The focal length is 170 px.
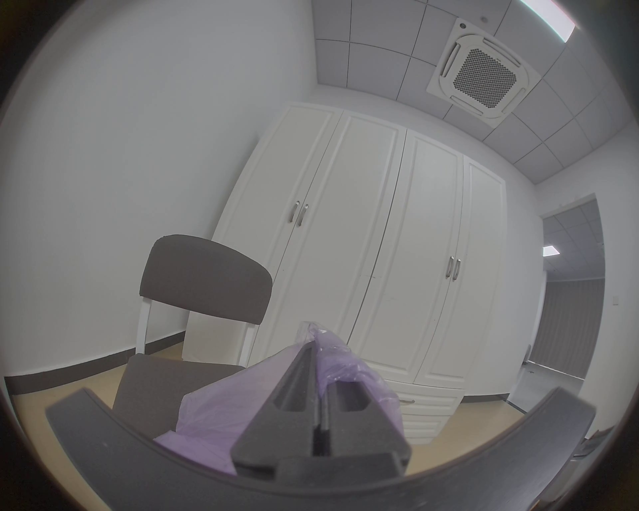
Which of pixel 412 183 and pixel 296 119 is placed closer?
pixel 412 183

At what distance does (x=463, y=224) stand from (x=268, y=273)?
97.7cm

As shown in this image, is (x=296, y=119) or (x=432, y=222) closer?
(x=432, y=222)

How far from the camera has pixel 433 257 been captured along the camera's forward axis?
0.730 m

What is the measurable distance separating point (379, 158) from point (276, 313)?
3.020 ft

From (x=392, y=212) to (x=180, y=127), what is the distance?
1083 mm

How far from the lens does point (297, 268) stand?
29.78 inches

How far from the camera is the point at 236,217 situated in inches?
31.50

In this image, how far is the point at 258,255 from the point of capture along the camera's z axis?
2.529ft

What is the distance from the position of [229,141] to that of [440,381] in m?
1.823

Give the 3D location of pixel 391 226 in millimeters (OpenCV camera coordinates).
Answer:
(332, -137, 757)

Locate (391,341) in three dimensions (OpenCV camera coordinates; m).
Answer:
(0.329, 0.386, 0.698)

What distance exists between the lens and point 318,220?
777 mm

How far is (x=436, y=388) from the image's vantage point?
644mm

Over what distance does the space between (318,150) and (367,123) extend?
1.189ft

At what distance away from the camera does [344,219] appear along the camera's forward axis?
30.37 inches

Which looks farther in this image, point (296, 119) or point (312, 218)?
point (296, 119)

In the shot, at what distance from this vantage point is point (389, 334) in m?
0.703

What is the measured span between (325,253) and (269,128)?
0.809 m

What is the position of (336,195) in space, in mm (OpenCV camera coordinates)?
(82, -286, 787)

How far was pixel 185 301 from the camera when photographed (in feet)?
1.268
